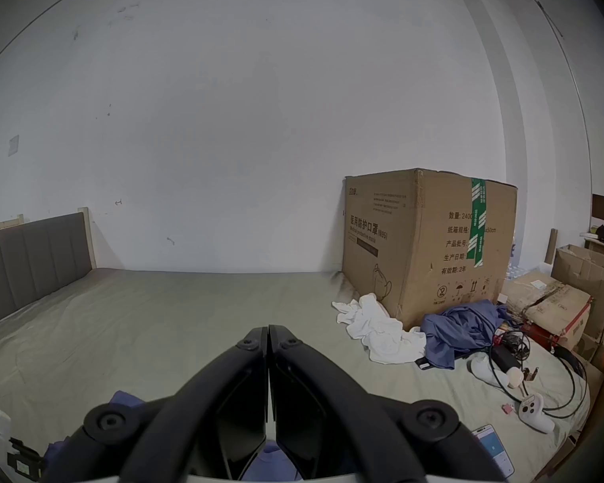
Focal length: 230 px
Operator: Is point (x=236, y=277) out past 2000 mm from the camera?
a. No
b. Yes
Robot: a
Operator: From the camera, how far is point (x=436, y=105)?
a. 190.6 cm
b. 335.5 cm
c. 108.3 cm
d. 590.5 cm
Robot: c
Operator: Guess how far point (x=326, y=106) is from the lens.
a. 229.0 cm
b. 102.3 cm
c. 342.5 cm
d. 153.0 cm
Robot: b
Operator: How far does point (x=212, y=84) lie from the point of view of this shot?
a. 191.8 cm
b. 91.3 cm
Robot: b
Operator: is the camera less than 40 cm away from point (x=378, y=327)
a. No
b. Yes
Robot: a
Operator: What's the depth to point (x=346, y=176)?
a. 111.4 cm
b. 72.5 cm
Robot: a
